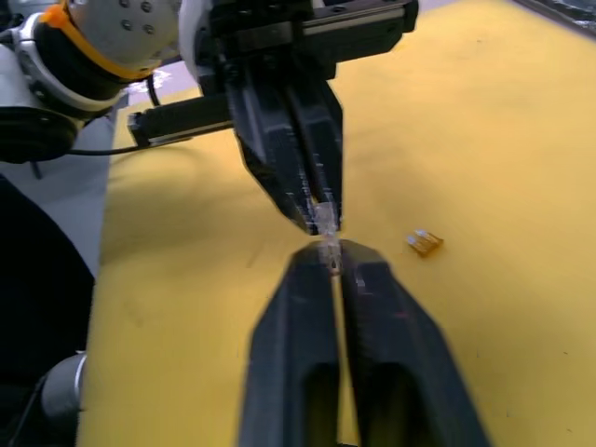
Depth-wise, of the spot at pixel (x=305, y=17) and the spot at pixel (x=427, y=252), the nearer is the spot at pixel (x=305, y=17).
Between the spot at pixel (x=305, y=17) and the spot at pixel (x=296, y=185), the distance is 6.3 centimetres.
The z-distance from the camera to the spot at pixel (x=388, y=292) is 7.3 centimetres.
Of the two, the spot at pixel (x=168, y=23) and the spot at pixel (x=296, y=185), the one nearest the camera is the spot at pixel (x=296, y=185).
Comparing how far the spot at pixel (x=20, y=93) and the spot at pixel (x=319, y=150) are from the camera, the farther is the spot at pixel (x=20, y=93).
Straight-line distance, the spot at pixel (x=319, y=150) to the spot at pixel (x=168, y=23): 15.0 centimetres.
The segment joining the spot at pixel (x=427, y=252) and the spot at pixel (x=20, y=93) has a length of 27.5 centimetres.
